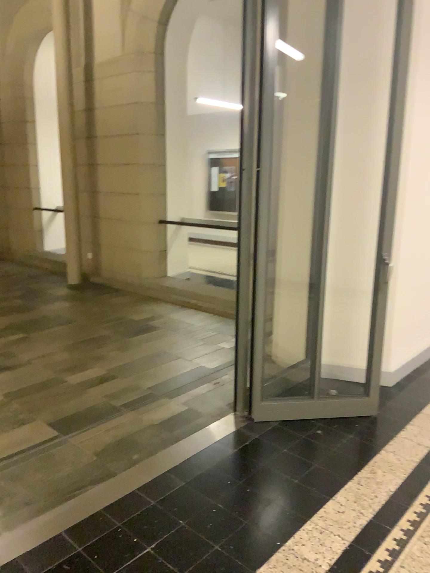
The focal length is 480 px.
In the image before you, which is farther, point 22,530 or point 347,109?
point 347,109

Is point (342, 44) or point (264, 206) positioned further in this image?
point (342, 44)

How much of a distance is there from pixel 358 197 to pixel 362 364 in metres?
1.26

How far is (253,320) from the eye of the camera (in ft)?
9.42

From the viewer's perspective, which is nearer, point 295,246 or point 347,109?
point 347,109

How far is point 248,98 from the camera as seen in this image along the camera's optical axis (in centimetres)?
261

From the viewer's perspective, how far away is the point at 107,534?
2.04 metres

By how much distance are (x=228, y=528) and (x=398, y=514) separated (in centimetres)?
78

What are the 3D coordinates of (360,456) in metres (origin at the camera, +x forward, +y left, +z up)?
(2.64, -0.81, -0.98)

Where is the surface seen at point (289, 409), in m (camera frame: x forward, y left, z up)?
(3.01, -0.47, -0.82)

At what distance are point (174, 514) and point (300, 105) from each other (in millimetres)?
2808

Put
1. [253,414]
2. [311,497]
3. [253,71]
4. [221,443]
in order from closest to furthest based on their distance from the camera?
[311,497]
[253,71]
[221,443]
[253,414]

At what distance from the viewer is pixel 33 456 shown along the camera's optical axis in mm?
2588

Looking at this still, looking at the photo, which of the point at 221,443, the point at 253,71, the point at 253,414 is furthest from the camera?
the point at 253,414

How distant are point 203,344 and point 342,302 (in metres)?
1.40

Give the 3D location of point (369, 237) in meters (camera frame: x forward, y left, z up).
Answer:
(3.43, -1.12, 0.31)

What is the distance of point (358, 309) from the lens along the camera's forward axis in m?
3.57

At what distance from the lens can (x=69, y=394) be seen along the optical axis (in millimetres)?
3354

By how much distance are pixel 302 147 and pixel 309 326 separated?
136 centimetres

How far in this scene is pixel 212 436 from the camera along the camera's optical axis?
2.82 meters

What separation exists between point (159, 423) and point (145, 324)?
2.03m

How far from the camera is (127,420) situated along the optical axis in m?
2.99

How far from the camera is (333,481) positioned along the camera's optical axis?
7.95 feet
